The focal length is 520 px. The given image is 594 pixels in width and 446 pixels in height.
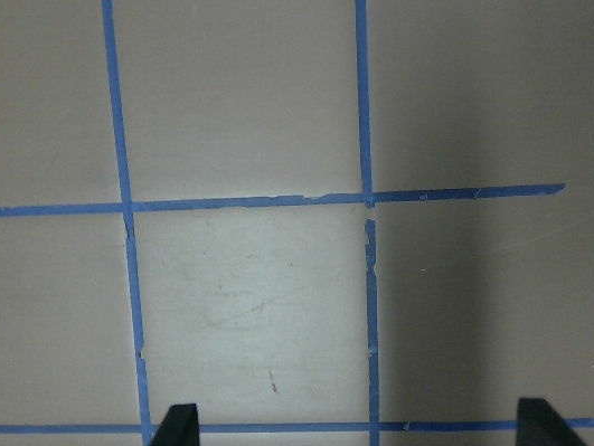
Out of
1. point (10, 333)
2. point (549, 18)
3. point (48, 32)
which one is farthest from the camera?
point (10, 333)

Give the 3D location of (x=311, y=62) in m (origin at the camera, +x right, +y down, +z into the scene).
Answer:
(0.014, -0.153, 0.492)

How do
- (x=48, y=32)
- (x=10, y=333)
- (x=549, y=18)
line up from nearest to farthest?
1. (x=549, y=18)
2. (x=48, y=32)
3. (x=10, y=333)

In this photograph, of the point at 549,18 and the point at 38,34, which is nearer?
the point at 549,18

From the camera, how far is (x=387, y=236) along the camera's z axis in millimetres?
507

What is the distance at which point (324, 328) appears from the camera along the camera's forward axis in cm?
52.5

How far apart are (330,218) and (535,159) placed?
0.202 meters

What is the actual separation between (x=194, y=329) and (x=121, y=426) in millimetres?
137

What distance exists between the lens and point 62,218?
21.00 inches

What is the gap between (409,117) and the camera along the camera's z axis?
1.610ft

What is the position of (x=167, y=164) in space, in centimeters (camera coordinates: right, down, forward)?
(-12.8, -5.7, 51.7)

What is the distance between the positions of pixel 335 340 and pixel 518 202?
22.5cm

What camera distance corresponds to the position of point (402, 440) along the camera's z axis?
1.750ft

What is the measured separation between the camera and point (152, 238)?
52.8 centimetres

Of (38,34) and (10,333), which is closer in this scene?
(38,34)

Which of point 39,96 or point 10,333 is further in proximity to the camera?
point 10,333

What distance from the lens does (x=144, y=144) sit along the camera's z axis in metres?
0.516

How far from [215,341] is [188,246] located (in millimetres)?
102

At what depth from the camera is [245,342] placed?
1.752 feet

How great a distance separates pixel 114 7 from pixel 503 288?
0.465m

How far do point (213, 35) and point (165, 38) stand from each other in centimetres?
4.7

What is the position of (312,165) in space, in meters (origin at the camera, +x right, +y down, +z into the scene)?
(0.015, -0.056, 0.504)

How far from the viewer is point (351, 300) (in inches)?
20.41
